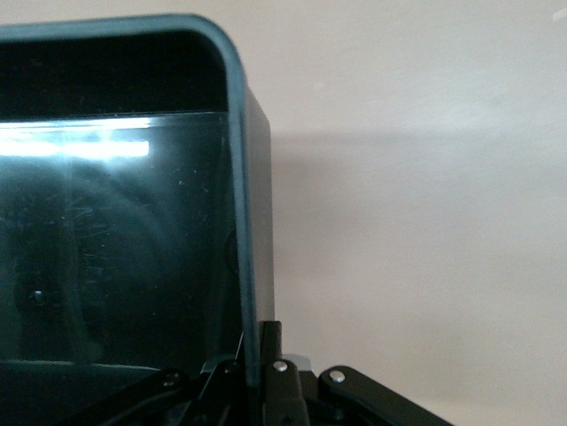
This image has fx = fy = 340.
[request] Ranking the point at (200, 270) and the point at (373, 208) by distance from the camera, which comes out farther?
[reply] the point at (373, 208)
[request] Assess if the point at (137, 94) is at a larger distance from the camera than the point at (311, 237). Yes or no?
[reply] no
[request] Checking: how far is the point at (514, 307) from my camera right now?
[reply] 32.1 centimetres
[request] i need the depth for the point at (322, 102)
[reply] 30.9 centimetres
[request] How far away does the point at (283, 177) sit from the point where this was shot?
[reply] 32.8 centimetres
